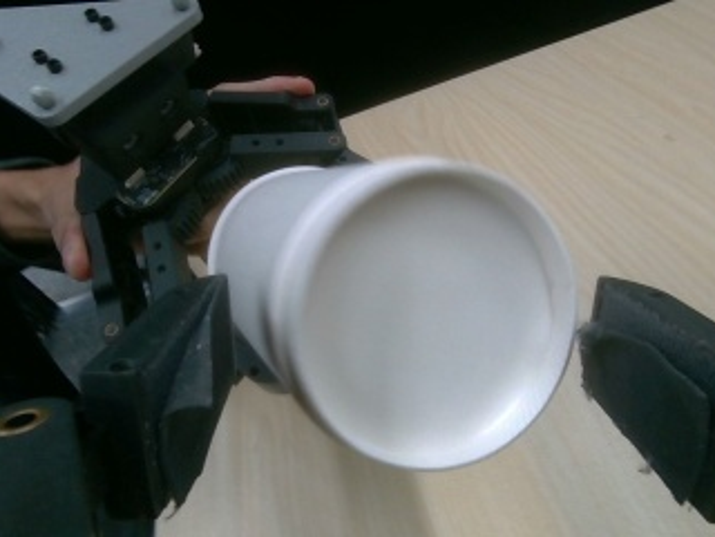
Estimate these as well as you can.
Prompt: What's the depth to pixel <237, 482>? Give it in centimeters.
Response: 25.7 cm

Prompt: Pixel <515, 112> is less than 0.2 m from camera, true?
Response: no

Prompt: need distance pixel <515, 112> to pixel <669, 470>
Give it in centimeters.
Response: 38.9 cm

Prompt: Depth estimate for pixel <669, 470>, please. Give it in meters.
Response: 0.074 m

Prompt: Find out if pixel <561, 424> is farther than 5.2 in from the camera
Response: yes

